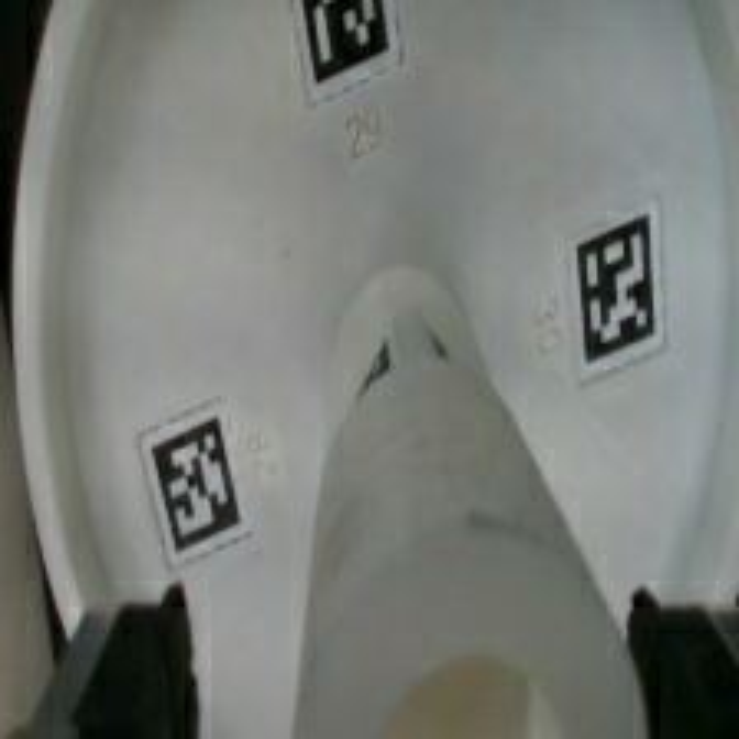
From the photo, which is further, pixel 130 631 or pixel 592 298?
pixel 592 298

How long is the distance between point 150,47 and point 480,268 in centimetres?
9.4

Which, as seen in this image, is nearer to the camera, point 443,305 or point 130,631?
point 130,631

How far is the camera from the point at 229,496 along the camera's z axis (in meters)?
0.15

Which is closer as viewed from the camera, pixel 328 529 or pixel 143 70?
pixel 328 529

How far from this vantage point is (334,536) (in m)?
0.07

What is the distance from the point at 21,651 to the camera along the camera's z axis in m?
0.15

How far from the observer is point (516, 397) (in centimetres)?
15.4

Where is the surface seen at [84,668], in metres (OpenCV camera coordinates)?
(-0.039, 0.023, 0.069)

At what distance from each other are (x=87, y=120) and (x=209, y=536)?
0.07 meters

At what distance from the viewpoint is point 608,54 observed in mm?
139

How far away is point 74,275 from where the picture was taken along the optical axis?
14.3 centimetres

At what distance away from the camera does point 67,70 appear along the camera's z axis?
0.13 m

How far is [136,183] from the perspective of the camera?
0.14m

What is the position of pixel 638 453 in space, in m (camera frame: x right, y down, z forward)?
(0.080, 0.015, 0.158)

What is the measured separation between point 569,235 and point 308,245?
0.07 metres

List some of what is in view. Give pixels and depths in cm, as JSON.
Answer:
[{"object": "disc", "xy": [199, 265], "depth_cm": 14.4}, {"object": "post", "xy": [447, 496], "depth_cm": 5.9}]

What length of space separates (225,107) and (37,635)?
0.350ft
